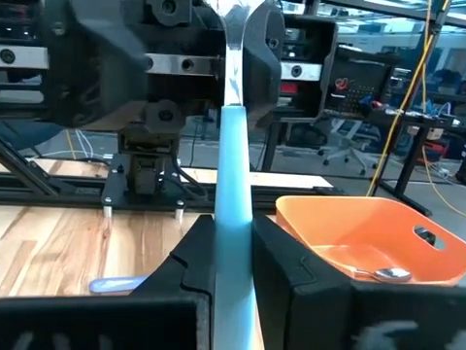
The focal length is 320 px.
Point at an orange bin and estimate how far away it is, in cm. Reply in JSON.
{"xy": [355, 228], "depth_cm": 45.4}
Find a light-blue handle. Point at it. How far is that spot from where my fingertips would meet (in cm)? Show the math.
Where the fingertips would meet: pixel (231, 229), depth ≈ 10.9 cm
Light-blue handle: pixel (235, 296), depth ≈ 9.2 cm
Forward = object depth - fingertip depth = 9.2 - 10.9 = -1.7 cm
Right of the fingertips ≈ 0.0 cm
Down from the fingertips ≈ 1.7 cm
Distance = sqrt(forward^2 + right^2 + down^2) = sqrt((-1.7)^2 + 0.0^2 + 1.7^2) = 2.4 cm
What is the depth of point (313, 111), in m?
0.18
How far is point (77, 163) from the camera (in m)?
0.61
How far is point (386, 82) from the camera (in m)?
2.10
